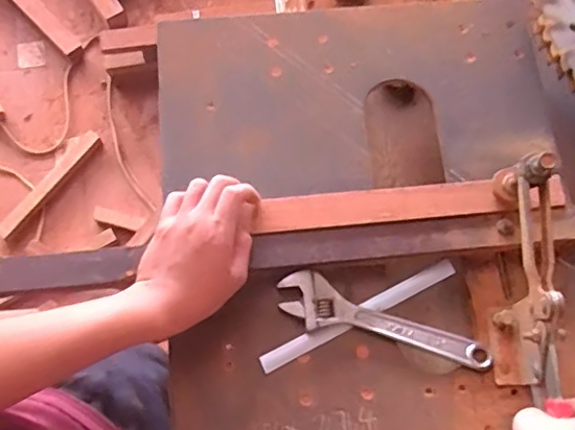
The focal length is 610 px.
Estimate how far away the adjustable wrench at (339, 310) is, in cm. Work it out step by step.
Edges: (280, 280), (485, 369)
Physical span parallel to the image plane ≈ 20.0 cm
Span in pixels = √((485 - 280)² + (369 - 280)²) = 223 px
Depth = focal length · physical span / span in pixels = 610 · 20.0 / 223 = 54.7 cm
